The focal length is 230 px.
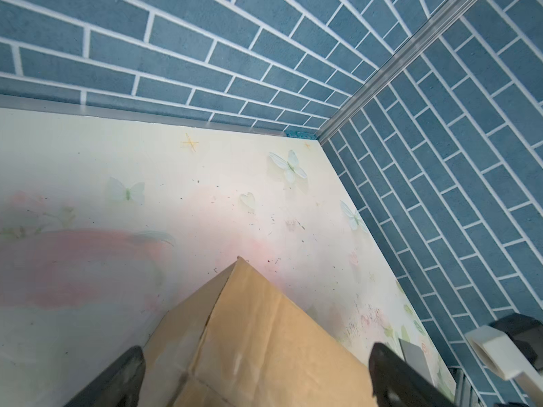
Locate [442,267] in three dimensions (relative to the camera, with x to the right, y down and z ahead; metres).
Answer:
(0.451, 0.161, 0.628)

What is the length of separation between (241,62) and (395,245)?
0.617m

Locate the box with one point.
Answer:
(256, 352)

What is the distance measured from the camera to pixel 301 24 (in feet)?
1.341

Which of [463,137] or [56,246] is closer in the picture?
[56,246]

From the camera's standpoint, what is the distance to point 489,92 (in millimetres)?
552

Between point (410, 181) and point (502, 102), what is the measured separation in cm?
21.7

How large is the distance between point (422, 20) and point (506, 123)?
0.917 feet

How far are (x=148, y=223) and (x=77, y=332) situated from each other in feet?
0.422

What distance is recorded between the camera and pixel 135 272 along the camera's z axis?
247 mm

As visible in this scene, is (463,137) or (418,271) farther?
(418,271)

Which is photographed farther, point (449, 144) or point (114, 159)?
point (449, 144)

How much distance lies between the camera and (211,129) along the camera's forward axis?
0.451m

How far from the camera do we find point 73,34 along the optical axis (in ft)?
0.855

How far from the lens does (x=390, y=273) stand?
0.636m

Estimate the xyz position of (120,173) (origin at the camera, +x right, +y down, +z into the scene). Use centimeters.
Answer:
(-20.0, -3.7, 29.3)

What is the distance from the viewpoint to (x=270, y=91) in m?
0.508

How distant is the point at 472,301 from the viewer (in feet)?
1.947
